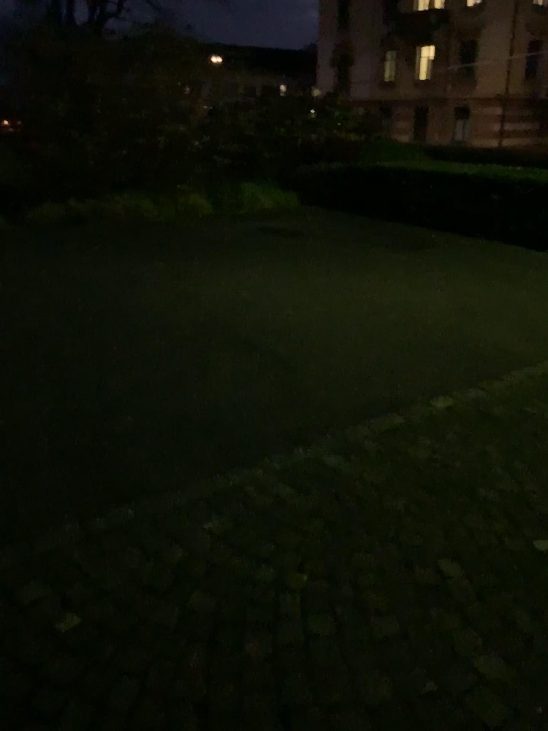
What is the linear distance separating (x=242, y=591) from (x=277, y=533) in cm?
32

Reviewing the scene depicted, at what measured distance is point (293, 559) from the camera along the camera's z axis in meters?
2.04

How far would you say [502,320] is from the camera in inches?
179

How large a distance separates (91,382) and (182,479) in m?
1.13

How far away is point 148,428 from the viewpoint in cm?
288

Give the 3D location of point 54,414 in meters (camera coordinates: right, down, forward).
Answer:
(-1.07, 0.28, 3.00)

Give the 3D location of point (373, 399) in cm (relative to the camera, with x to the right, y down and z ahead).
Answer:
(54, 22, 324)

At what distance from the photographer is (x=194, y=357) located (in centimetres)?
376

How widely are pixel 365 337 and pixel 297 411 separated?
4.03 ft

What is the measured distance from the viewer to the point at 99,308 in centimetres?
468

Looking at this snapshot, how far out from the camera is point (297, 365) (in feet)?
12.0

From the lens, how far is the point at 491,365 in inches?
145

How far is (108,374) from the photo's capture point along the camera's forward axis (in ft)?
11.4

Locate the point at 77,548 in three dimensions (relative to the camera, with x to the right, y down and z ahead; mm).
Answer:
(-664, 647, 2078)

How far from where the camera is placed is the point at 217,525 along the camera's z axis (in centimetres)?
222
